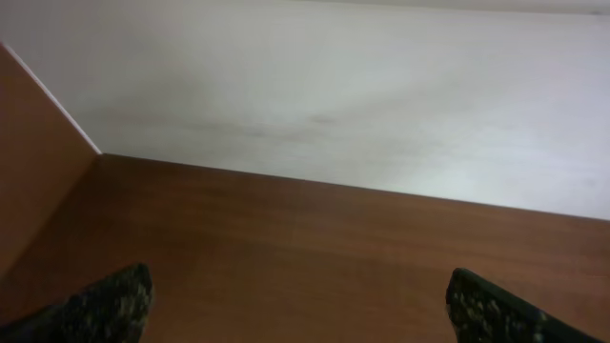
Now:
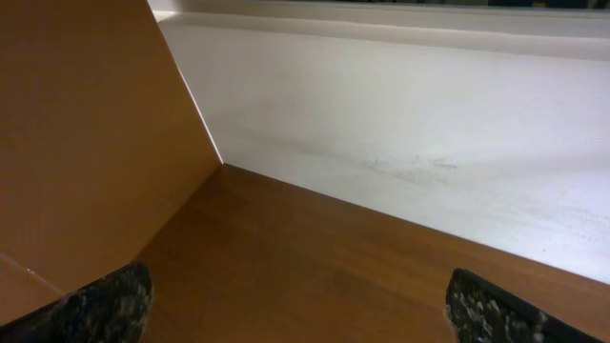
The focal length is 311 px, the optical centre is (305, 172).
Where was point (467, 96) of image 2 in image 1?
[327, 51]
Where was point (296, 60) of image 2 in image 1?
[151, 26]
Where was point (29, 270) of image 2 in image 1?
out of view
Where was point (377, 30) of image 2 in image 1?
out of view
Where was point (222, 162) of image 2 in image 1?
[100, 153]
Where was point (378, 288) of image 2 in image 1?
[282, 248]
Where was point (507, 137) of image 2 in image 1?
[368, 87]
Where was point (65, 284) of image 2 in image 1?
out of view
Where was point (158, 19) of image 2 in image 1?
out of view
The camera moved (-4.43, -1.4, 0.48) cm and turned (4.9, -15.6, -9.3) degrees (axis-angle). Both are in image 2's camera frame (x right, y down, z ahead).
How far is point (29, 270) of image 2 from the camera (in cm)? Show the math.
Same point in image 1: out of view, so can't triangulate
Depth ≈ 48.3 cm
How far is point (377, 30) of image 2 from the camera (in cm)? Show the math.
Same point in image 1: out of view, so can't triangulate
Depth ≈ 39.2 cm
